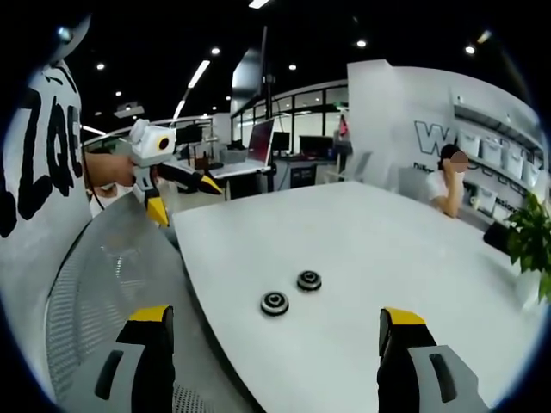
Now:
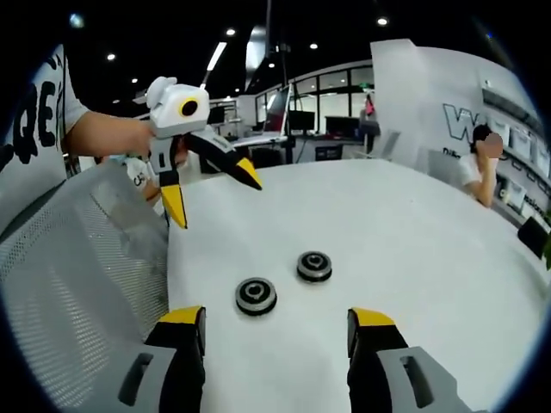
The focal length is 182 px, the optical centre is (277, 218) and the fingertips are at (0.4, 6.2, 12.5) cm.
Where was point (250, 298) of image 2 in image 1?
[272, 304]
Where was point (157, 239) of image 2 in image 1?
[170, 258]
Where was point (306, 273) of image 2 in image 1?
[304, 285]
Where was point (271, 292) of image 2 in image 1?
[285, 299]
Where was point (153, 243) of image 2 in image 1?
[166, 260]
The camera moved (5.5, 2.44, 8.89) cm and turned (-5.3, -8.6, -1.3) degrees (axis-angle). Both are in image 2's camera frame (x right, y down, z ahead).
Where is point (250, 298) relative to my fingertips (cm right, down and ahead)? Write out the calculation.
Match in image 1: (272, 304)
Lens distortion: small
With the camera's turn undone = (272, 304) rotated by (5.3, 8.6, 1.3) degrees = (297, 285)
Shift in x = 297 − 250 = 47 px
Pixels from centre = 297 − 277 = 20 px
Depth = (focal length × move right − pixels from centre × move ahead) / shift = (182 × 5.5 − 20 × 8.89) / 47 = (1001 − 177.8) / 47 = 823.2 / 47 = 17.5 cm
Right of the camera ≈ -2.8 cm
Down from the camera ≈ 8.2 cm
Offset = (right, down, depth) − fingertips = (-2.8, 8.2, 17.5) − (0.4, 6.2, 12.5) = (-3.2, 2.0, 5.0) cm
Between the fingers? no
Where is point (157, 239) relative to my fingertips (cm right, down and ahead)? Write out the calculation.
Match in image 1: (170, 258)
Lens distortion: too large to triangulate
Estimated depth ≈ 26.9 cm
Right of the camera ≈ -21.3 cm
Down from the camera ≈ 3.7 cm
Offset = (right, down, depth) − fingertips = (-21.3, 3.7, 26.9) − (0.4, 6.2, 12.5) = (-21.7, -2.5, 14.4) cm
Between the fingers? no
